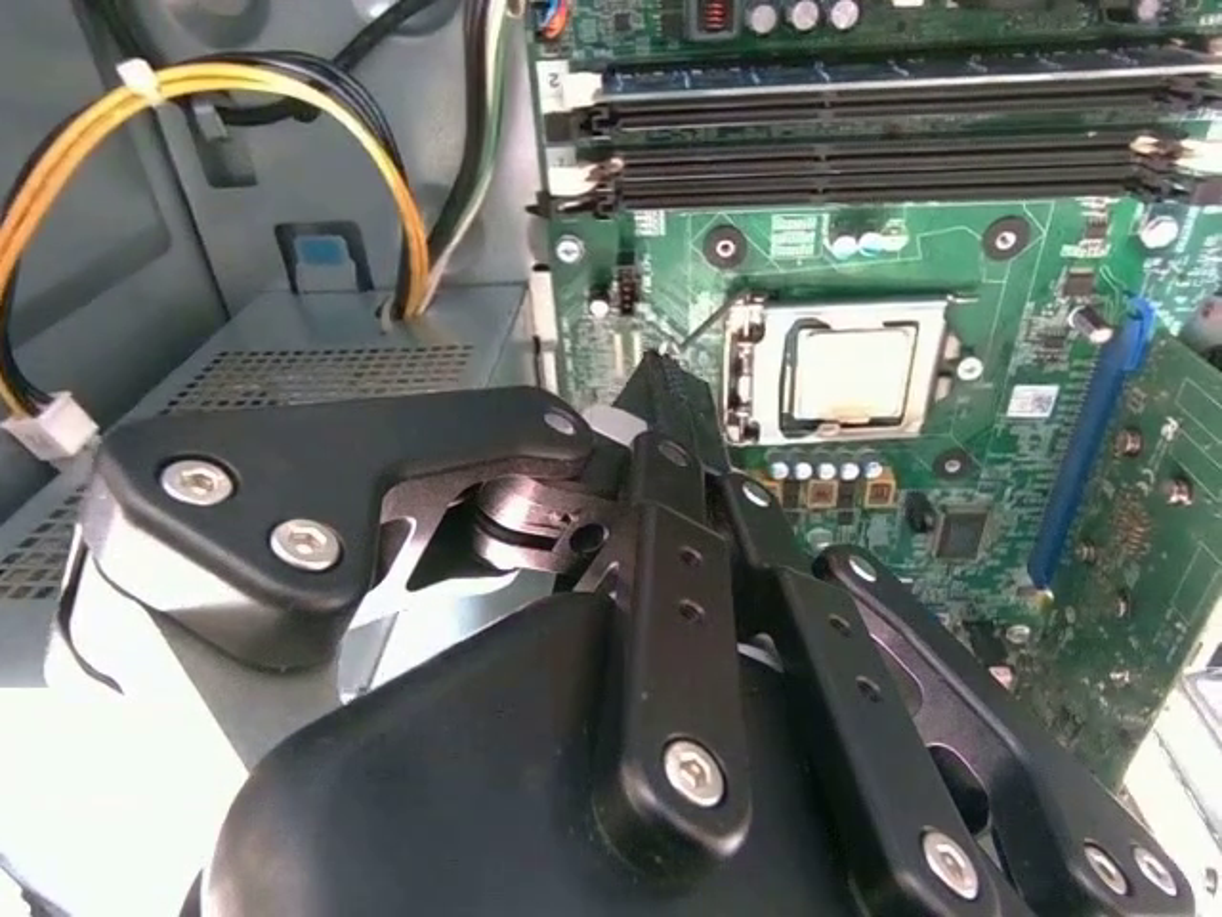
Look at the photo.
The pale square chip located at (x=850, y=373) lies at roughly 224 mm from the camera.
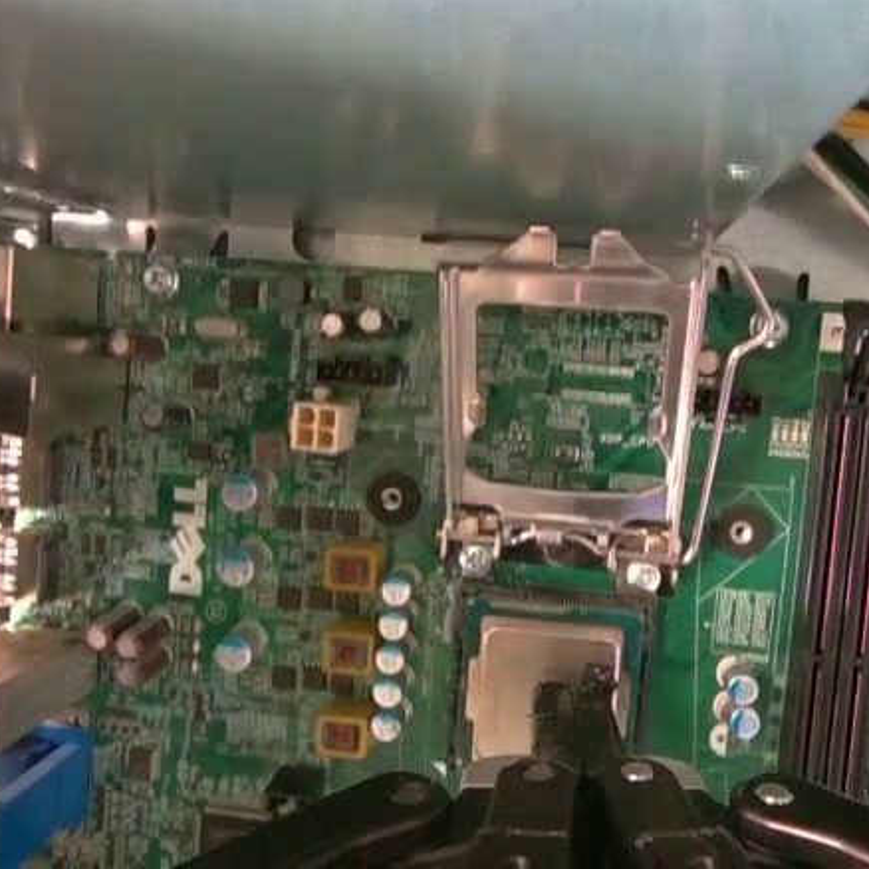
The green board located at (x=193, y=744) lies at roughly 179 mm from the camera.
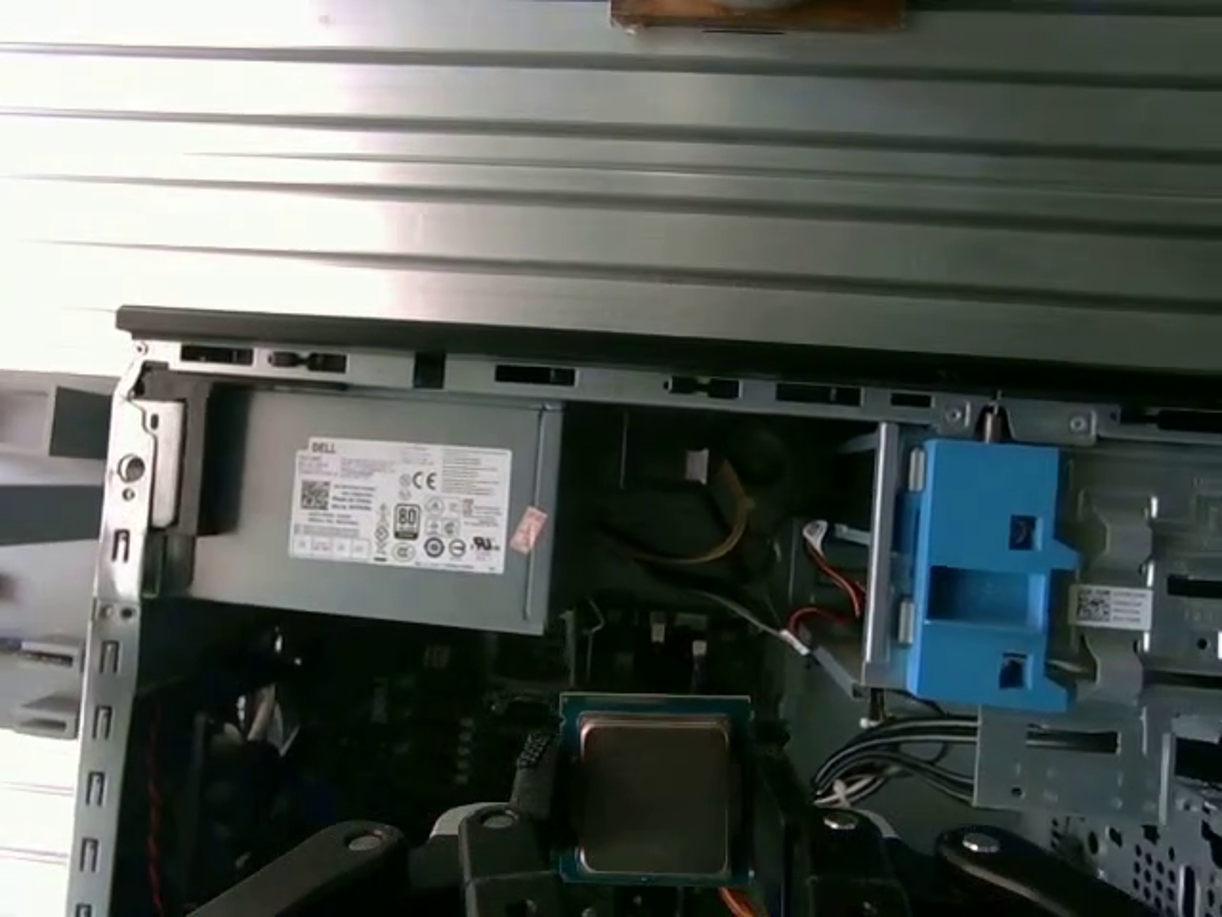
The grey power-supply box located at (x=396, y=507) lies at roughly 263 mm from the camera.
